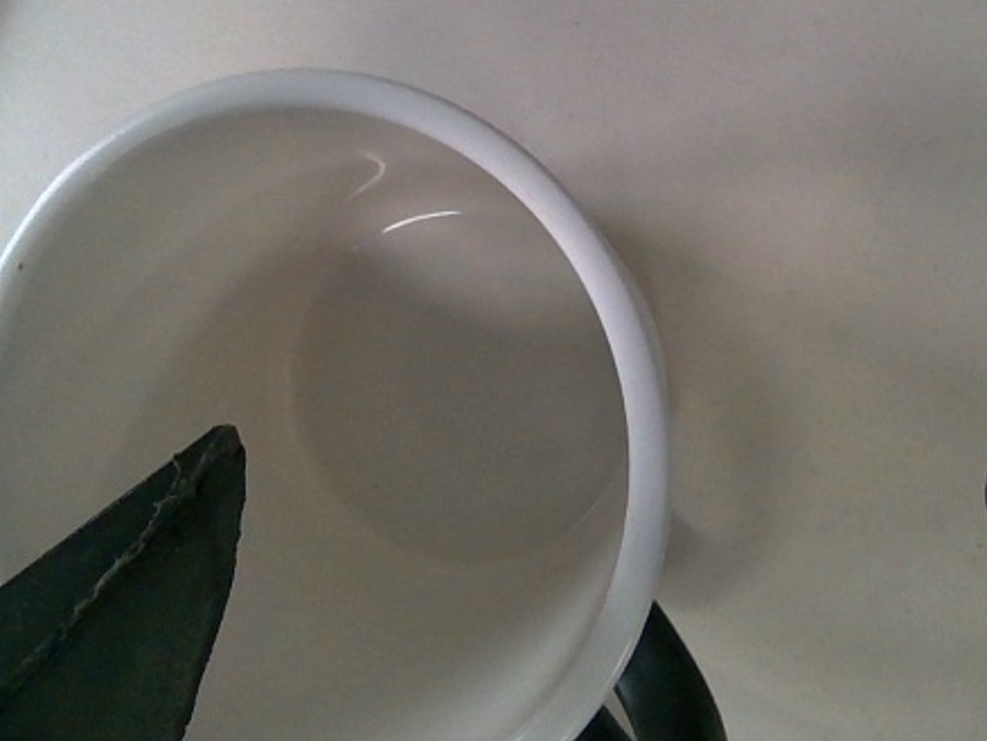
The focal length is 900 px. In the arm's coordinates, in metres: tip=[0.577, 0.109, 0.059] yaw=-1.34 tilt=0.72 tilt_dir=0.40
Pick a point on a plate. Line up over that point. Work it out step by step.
Plate: at (904, 111)
Going straight down, the gripper lands at: (614, 457)
Error right in the picture: about 0.054 m
Error up in the picture: about 0.066 m
Picture right, in the arm's axes = (cos(yaw), sin(yaw)) = (cos(-1.34), sin(-1.34)) = (0.229, -0.973)
Picture up, in the arm's axes = (-sin(yaw), cos(yaw)) = (0.973, 0.229)
Move = error right * picture right + error up * picture up = 0.054 * (0.229, -0.973) + 0.066 * (0.973, 0.229) = (0.077, -0.037) m
Goal = tip + move = (0.577, 0.109) + (0.077, -0.037) = (0.654, 0.072) m
Length of the move = sqrt(0.077^2 + (-0.037)^2) = 0.085 m
Already lined up (within 0.02 m)? 0.085 >= 0.02, so no
